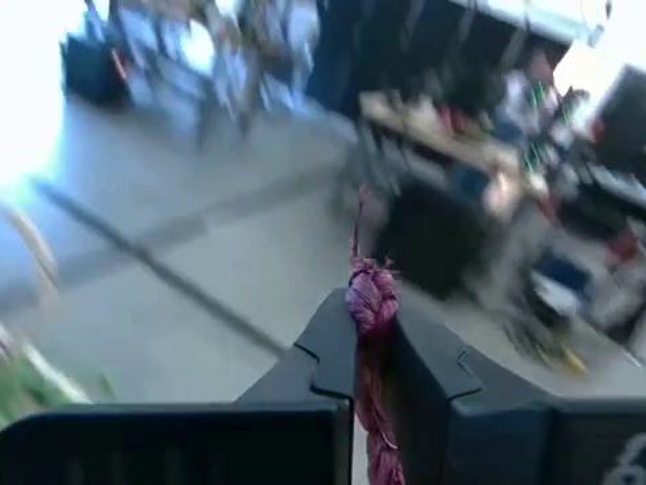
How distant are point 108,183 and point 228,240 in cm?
79.6

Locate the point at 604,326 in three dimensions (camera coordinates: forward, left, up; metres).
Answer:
(2.970, -1.958, -0.584)

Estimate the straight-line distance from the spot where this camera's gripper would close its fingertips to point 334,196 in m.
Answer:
3.373

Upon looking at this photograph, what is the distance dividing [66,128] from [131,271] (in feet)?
4.898

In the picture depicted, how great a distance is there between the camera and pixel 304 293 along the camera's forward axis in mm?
2419

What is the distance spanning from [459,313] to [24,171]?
2.611m

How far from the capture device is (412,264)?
2.788 meters

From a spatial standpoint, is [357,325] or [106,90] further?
[106,90]

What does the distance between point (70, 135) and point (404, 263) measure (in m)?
2.332

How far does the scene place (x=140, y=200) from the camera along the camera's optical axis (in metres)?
2.621

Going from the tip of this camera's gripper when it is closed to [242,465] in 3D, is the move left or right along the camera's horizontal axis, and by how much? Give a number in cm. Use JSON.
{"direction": "left", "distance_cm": 2.1}

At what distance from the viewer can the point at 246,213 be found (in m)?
2.870

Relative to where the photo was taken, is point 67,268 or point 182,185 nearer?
point 67,268

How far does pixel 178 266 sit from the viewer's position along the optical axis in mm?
2268

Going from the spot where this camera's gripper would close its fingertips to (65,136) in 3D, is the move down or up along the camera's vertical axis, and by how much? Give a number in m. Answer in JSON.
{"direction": "up", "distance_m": 0.705}

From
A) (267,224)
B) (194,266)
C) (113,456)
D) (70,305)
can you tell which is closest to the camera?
(113,456)

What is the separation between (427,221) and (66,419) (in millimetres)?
2729

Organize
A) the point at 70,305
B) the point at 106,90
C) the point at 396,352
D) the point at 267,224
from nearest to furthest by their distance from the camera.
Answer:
the point at 396,352, the point at 70,305, the point at 267,224, the point at 106,90

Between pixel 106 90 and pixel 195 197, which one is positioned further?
pixel 106 90

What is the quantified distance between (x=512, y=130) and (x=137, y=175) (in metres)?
2.551

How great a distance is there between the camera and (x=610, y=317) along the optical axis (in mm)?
2944

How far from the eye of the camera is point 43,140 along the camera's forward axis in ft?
9.078

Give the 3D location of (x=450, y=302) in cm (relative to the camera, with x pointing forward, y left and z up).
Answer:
(270.2, -78.8, -37.1)

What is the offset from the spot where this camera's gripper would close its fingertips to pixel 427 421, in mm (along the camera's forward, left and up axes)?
(-42, -2, -8)

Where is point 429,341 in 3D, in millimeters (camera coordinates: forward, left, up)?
(77, -19, -17)

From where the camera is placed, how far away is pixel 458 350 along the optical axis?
7.4 cm

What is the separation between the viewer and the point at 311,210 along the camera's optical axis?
10.397 ft
